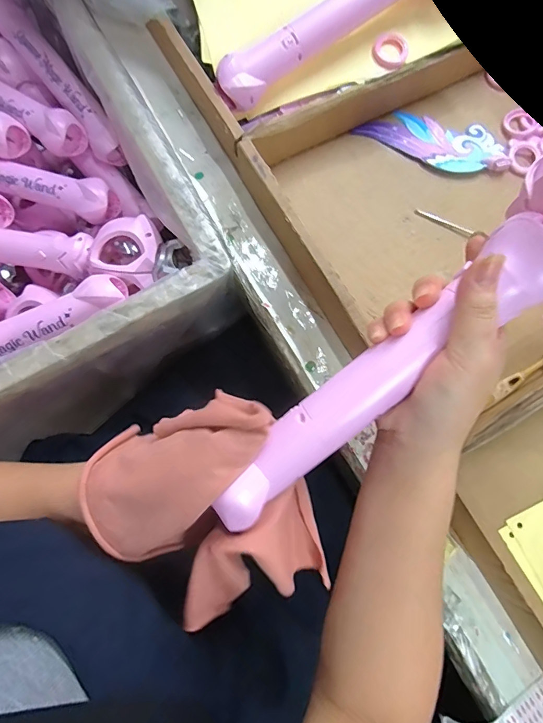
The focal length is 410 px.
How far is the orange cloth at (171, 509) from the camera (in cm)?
28.3
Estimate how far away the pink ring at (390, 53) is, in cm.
44.9
